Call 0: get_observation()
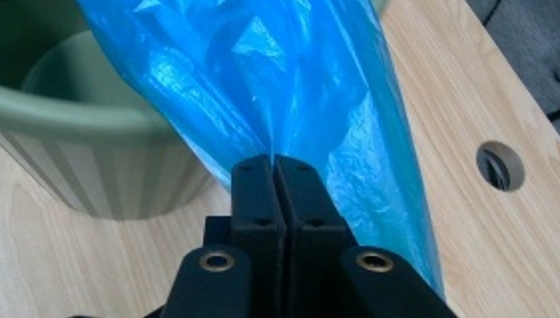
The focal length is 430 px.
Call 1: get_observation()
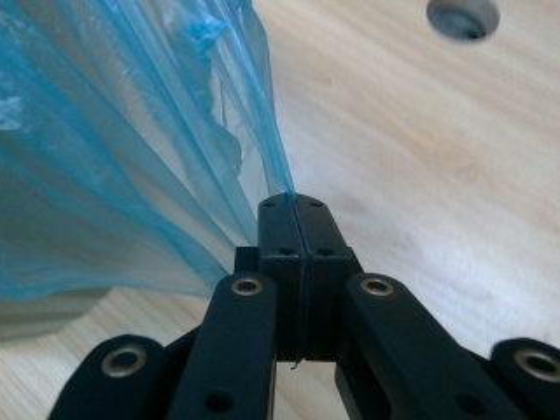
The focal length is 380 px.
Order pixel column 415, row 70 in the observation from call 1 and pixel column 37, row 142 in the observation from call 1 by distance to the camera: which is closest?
pixel column 37, row 142 in the observation from call 1

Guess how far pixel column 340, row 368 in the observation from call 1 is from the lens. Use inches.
3.1 inches

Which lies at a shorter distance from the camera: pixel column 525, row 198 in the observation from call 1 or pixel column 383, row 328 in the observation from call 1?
pixel column 383, row 328 in the observation from call 1

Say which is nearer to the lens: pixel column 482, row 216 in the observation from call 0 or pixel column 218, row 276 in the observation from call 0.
pixel column 218, row 276 in the observation from call 0

